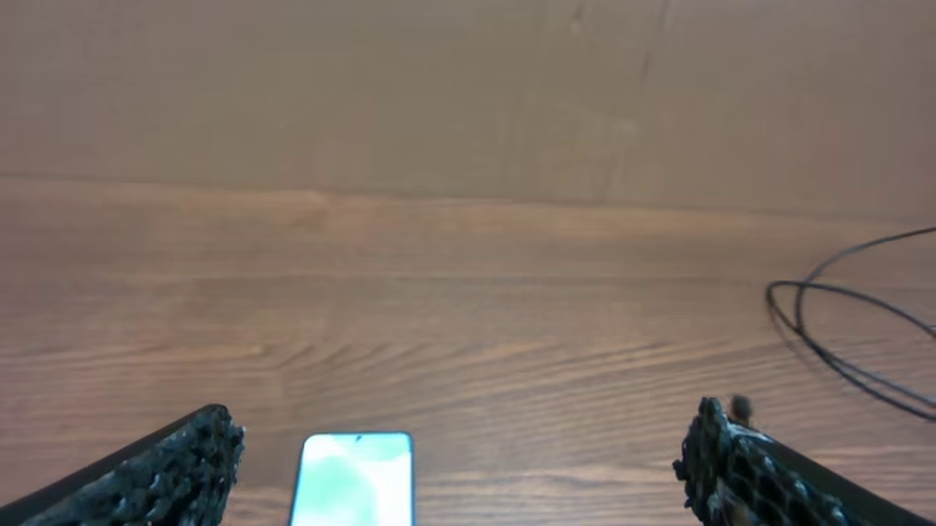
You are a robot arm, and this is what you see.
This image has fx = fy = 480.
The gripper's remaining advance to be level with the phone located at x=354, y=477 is 15 centimeters.
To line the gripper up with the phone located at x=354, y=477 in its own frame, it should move 7 centimeters left and 19 centimeters down.
